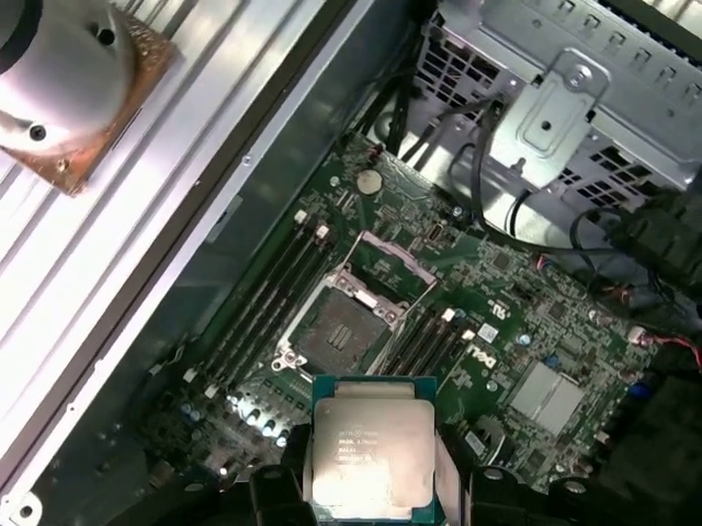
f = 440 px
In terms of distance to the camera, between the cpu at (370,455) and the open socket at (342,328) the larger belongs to the open socket.
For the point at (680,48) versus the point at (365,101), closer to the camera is the point at (680,48).
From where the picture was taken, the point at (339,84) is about twenty-five centimetres away.
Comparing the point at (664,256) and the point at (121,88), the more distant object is the point at (121,88).
